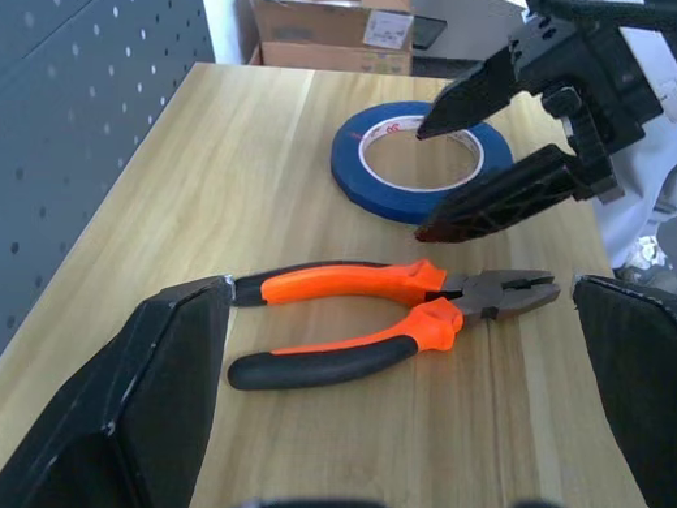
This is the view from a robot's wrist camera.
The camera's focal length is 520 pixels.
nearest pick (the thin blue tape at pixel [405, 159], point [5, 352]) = point [5, 352]
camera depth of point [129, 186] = 31.7 cm
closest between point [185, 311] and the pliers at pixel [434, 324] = point [185, 311]
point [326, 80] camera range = 40.3 cm
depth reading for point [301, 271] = 24.6 cm
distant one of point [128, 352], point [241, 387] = point [241, 387]
